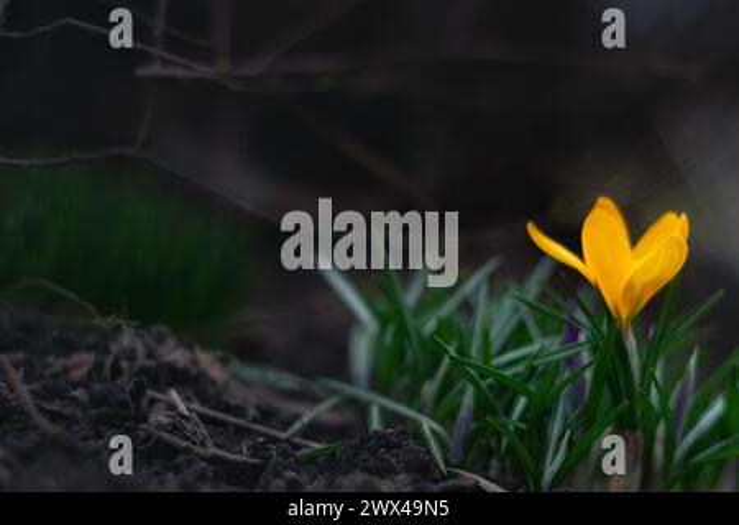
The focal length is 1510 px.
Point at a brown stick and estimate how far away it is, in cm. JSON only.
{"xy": [238, 422], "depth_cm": 51.9}
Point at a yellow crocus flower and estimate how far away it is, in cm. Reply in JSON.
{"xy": [623, 258], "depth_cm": 47.2}
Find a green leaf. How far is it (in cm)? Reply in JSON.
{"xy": [385, 404], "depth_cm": 55.8}
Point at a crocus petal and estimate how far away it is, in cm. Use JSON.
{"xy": [606, 255], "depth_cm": 47.2}
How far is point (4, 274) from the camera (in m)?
0.59
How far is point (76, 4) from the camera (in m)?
0.59
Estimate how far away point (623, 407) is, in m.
0.48
